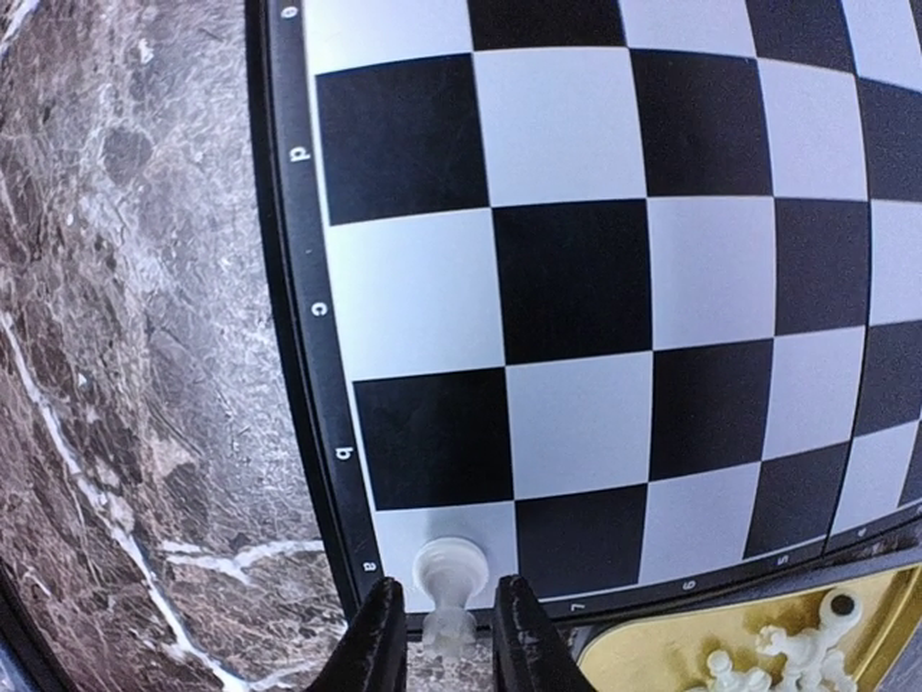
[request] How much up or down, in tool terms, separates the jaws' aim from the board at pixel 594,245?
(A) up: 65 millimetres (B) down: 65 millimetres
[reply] A
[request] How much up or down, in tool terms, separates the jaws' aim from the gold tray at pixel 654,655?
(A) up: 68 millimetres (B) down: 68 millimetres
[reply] B
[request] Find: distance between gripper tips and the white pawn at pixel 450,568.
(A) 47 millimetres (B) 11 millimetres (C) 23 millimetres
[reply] B
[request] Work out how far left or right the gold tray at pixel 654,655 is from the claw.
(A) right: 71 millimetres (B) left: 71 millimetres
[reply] A
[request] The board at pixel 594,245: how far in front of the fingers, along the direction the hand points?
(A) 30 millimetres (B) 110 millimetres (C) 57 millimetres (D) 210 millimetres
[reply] A
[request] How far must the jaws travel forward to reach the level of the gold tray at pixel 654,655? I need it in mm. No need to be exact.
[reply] 16 millimetres
